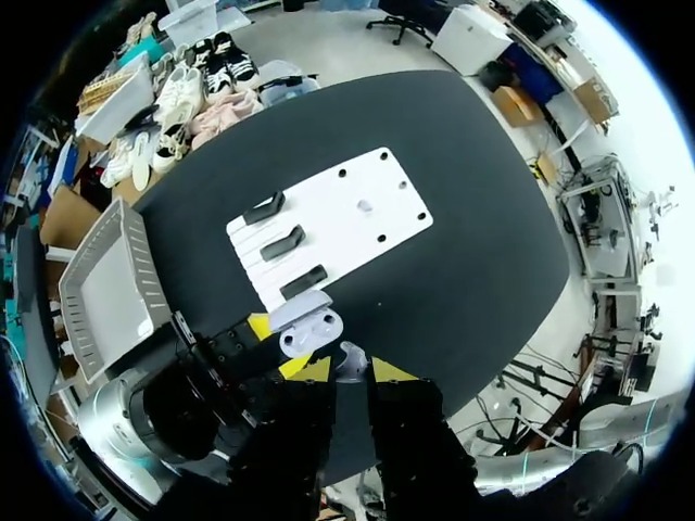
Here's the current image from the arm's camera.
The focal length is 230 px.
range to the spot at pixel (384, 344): 35.0 centimetres.
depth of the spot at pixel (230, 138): 32.4 centimetres.
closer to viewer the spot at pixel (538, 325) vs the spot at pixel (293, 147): The spot at pixel (293, 147).
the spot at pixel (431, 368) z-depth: 36.2 centimetres.
